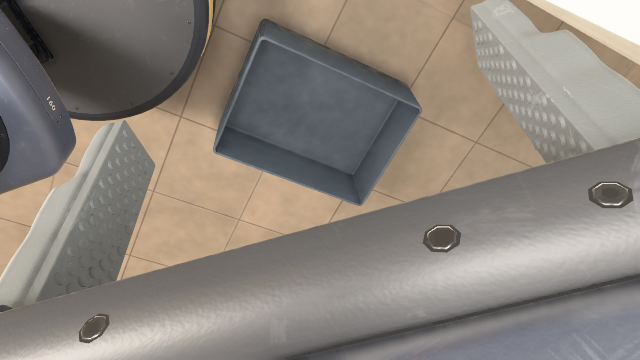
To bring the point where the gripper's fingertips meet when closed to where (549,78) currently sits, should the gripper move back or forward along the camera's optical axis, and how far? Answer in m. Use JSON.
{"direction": "back", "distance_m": 0.052}

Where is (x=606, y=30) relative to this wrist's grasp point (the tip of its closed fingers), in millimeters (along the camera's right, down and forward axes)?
(333, -142, 398)

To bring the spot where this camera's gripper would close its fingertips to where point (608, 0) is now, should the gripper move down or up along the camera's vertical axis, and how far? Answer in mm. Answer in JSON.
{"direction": "up", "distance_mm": 176}

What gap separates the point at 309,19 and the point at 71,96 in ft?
2.115

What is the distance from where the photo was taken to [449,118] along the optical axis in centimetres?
154.5

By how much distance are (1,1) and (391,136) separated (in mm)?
1005

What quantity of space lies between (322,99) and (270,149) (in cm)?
22.2

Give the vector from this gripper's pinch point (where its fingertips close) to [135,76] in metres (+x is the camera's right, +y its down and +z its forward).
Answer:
(-0.427, -0.216, 0.987)

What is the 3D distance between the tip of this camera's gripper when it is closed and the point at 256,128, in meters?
1.372

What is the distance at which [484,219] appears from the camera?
0.204 ft

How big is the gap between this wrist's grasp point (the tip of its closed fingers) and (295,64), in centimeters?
129.1

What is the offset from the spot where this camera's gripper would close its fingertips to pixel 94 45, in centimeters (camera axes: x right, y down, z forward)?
(-50.1, -27.5, 93.8)

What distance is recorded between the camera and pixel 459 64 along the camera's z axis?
1450 mm

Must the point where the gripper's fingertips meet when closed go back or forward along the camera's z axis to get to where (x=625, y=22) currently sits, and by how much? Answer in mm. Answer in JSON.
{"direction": "forward", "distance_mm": 361}

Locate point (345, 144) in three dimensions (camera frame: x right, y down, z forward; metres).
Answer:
(0.082, -0.114, 1.559)

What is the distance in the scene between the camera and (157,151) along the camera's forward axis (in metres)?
1.533

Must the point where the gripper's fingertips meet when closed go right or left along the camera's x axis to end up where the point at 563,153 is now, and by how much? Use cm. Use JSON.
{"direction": "right", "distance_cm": 5.6}

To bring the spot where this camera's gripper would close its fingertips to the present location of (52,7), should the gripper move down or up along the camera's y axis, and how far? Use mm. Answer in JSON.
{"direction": "up", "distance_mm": 342}

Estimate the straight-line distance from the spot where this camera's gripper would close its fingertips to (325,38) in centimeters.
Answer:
128.2

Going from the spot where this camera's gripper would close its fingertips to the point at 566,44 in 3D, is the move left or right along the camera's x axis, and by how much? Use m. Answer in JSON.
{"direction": "right", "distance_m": 0.062}
